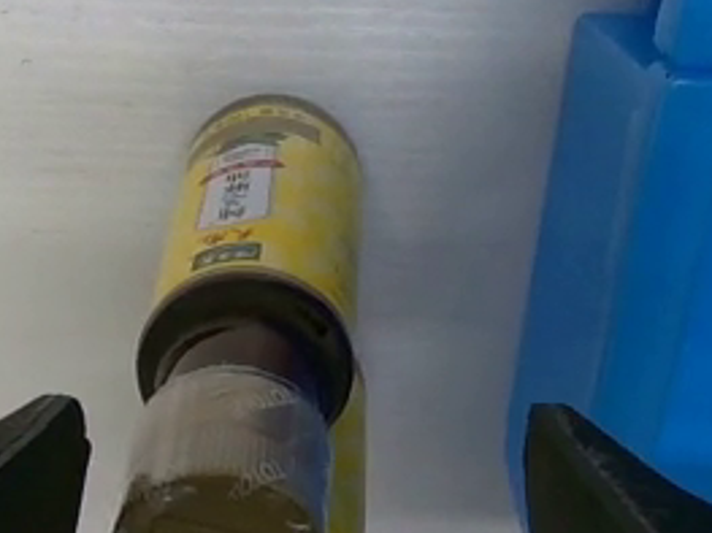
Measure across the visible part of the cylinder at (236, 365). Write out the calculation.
Real size ≈ 3.5 cm
Opposite edges: (138, 352), (350, 381)
Apparent size = √((350 − 138)² + (381 − 352)²) = 214 px
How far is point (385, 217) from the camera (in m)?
0.278
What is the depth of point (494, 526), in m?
0.324
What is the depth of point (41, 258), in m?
0.283
